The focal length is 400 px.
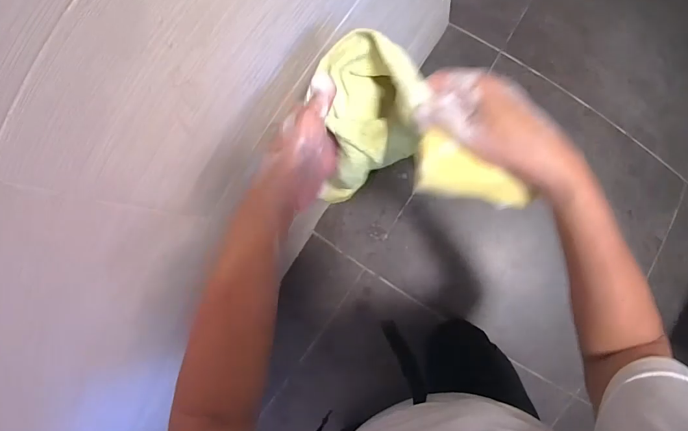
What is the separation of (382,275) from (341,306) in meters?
0.117

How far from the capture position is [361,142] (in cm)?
36.2

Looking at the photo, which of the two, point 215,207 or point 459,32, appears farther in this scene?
point 459,32

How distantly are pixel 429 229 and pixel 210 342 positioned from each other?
2.141 ft

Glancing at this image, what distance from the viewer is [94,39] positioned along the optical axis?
7.63 inches

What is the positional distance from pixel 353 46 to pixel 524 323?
0.767 metres

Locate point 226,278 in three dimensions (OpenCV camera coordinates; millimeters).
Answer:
(-93, 51, 306)

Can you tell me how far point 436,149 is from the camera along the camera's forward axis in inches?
10.96

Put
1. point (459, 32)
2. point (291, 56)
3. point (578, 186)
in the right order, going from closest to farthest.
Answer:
point (578, 186) → point (291, 56) → point (459, 32)

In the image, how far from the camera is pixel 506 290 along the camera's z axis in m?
0.842

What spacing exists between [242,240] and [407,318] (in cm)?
61.3

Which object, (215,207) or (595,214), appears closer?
(595,214)

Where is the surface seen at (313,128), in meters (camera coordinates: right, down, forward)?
(-0.025, -0.070, 0.316)

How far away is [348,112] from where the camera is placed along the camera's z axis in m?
0.353

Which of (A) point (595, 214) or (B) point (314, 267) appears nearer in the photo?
(A) point (595, 214)

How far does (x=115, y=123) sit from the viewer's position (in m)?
0.255

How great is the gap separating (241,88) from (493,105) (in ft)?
0.786

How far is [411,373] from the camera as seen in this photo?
0.488 metres

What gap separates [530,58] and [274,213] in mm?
791

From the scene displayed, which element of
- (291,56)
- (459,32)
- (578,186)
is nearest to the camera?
(578,186)

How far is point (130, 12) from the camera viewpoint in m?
0.205

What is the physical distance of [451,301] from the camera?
34.03 inches

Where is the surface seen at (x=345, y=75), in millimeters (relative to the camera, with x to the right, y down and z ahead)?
(0, -125, 345)
